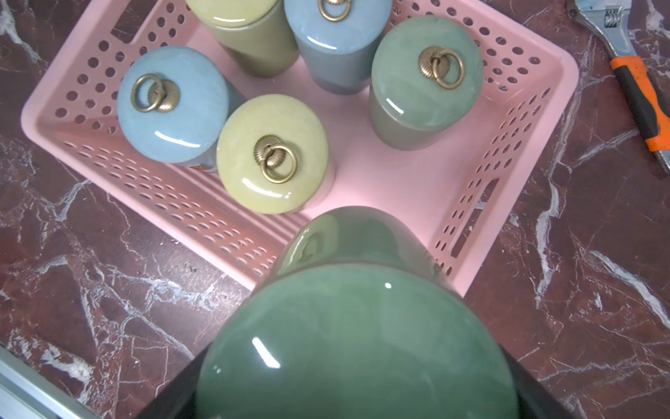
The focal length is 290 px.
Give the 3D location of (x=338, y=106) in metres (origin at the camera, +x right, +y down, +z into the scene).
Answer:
(0.004, -0.098, 0.288)

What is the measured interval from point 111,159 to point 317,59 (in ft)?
0.64

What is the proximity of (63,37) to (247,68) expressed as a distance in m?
0.21

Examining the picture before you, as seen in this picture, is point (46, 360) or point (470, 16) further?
point (46, 360)

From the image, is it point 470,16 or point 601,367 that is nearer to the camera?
point 470,16

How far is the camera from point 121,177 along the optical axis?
0.781 feet

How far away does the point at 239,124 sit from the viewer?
0.666 ft

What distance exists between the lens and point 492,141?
260 millimetres

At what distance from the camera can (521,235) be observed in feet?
0.91

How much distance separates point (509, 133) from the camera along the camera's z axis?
234mm

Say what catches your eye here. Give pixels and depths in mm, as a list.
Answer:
- orange-handled wrench [630, 70]: 257 mm
- pink basket [565, 70]: 194 mm

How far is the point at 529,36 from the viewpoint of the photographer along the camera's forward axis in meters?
0.20

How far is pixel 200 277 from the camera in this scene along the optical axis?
300 mm

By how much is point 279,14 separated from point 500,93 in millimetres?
210

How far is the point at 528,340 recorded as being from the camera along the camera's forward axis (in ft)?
0.91

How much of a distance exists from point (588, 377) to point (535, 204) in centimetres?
16.1

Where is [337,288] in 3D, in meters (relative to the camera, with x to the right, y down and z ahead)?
(0.001, 0.016, 0.065)

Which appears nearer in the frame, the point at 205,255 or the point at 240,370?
the point at 240,370
